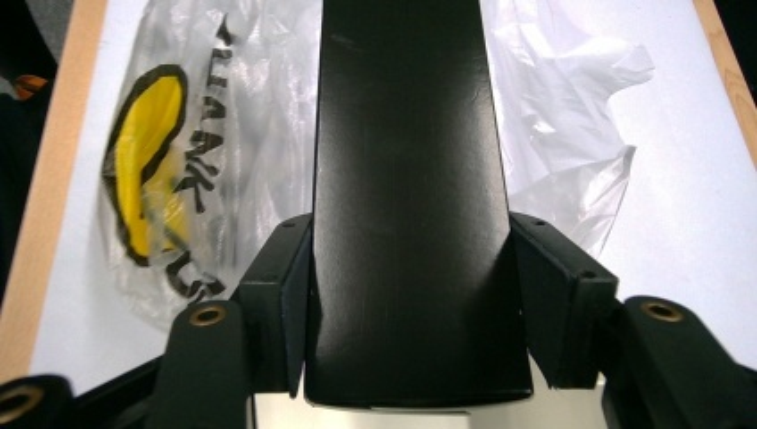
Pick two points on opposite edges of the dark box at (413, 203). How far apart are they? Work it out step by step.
True size ≈ 4.6 cm
Endpoints: (315, 203), (506, 203)
Size in pixels = 506 - 315 = 191 px
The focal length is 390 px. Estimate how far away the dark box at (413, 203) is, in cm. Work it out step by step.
Distance from the camera = focal length * true size / size in pixels = 390 * 4.6 / 191 = 9.4 cm
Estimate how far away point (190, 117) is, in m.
0.215
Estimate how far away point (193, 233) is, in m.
0.198
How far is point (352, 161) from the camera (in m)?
0.096
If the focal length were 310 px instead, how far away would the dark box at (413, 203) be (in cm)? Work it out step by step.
Distance from the camera = focal length * true size / size in pixels = 310 * 4.6 / 191 = 7.5 cm
